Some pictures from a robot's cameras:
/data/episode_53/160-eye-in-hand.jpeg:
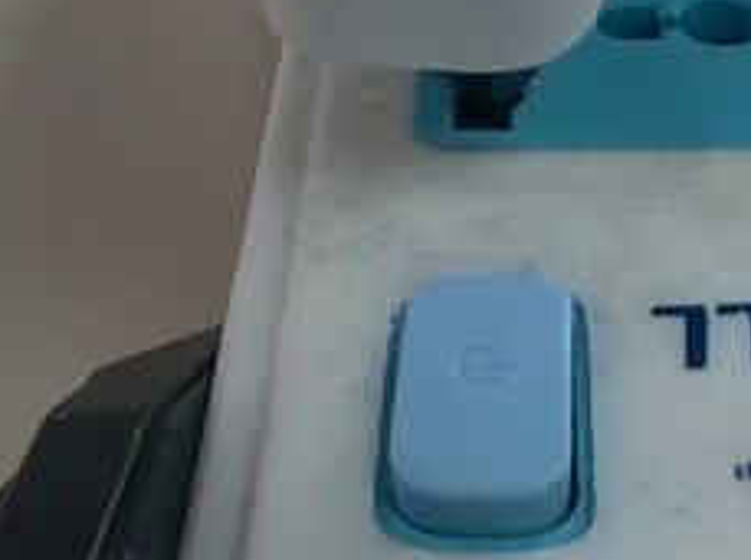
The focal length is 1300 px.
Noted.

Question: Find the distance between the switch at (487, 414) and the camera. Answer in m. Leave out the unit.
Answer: 0.081

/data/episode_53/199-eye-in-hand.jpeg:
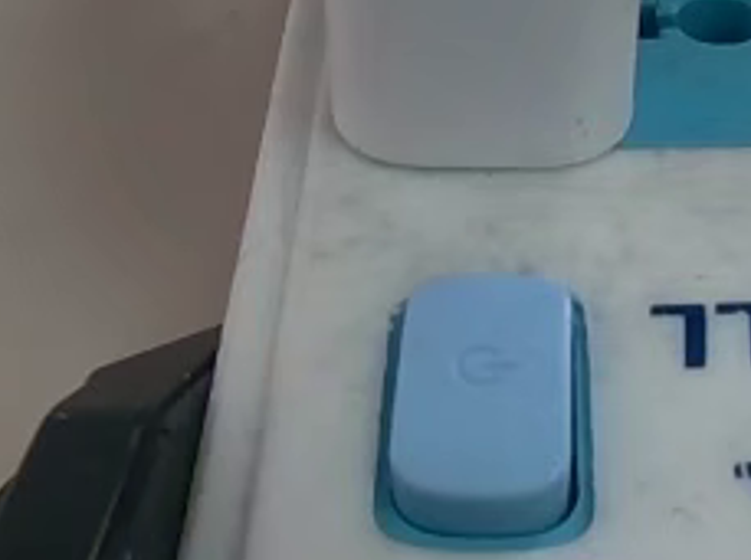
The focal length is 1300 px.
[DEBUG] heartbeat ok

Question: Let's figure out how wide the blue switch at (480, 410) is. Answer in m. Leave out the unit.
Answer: 0.012

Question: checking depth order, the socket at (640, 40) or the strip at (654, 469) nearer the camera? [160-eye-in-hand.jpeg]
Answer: strip

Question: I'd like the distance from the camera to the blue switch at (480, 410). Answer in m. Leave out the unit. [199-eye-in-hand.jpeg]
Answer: 0.081

